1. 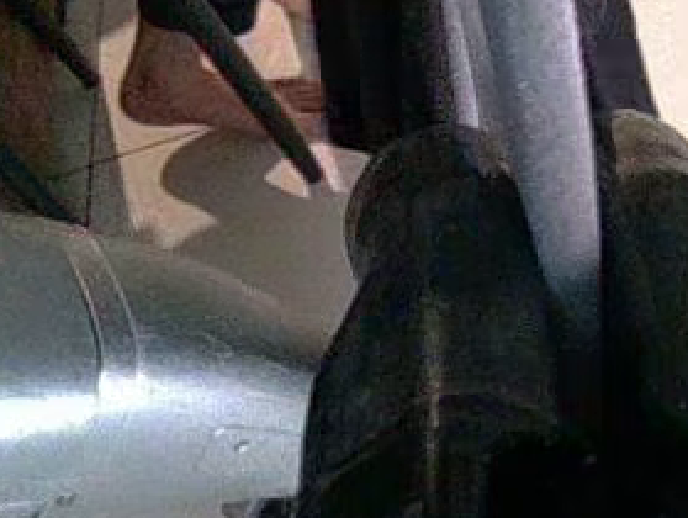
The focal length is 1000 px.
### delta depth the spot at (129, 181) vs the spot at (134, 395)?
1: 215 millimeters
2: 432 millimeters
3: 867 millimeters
3

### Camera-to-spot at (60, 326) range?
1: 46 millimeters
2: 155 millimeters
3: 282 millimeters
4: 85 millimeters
3

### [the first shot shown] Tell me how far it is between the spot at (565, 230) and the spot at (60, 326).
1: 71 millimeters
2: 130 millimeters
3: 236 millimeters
3

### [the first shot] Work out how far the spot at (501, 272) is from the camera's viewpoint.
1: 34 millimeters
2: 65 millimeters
2

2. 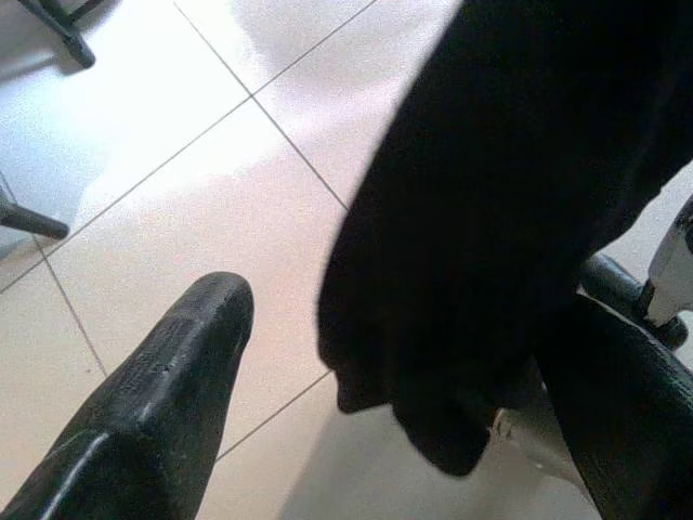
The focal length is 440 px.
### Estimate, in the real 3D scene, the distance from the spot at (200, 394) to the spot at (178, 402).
6 millimeters

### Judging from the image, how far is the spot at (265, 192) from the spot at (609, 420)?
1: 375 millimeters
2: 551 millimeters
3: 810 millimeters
3

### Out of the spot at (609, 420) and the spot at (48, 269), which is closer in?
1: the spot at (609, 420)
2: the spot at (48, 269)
1

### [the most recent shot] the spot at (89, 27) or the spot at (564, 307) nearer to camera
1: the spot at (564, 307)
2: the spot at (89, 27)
1

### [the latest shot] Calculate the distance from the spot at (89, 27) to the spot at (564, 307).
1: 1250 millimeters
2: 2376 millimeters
1

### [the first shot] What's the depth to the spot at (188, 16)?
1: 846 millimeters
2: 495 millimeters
1

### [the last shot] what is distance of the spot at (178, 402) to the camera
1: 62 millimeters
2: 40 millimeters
1

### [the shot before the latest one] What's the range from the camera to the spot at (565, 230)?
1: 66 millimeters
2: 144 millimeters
1

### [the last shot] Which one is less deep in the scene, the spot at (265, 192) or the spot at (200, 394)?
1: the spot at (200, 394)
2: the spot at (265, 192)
1

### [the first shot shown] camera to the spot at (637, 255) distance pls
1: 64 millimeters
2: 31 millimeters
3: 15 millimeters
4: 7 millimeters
1

